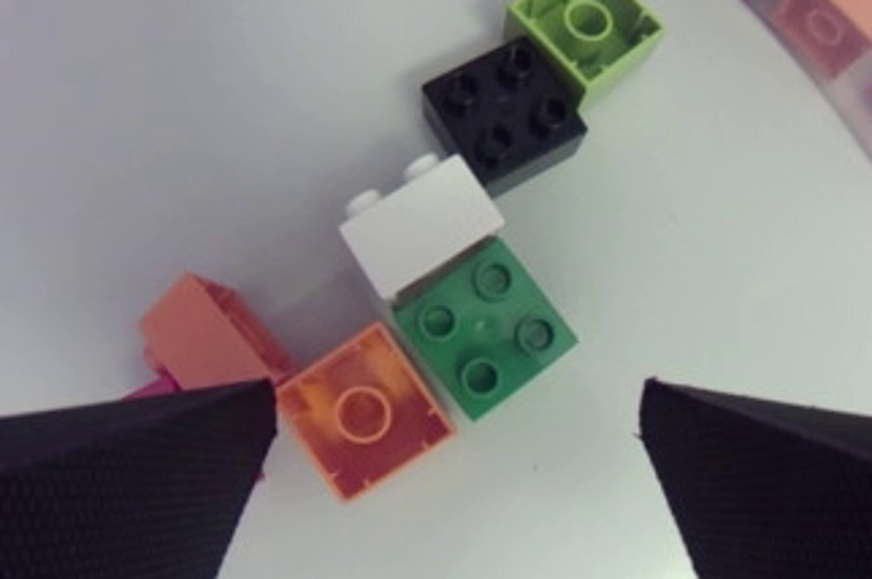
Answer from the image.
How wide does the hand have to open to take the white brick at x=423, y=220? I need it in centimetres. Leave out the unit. 1.9
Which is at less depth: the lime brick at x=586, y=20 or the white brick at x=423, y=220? white brick
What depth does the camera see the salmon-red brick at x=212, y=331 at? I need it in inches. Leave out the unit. 5.0
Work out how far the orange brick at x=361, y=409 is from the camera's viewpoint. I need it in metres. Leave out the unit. 0.138
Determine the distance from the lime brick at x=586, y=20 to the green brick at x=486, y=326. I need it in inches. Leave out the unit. 3.5
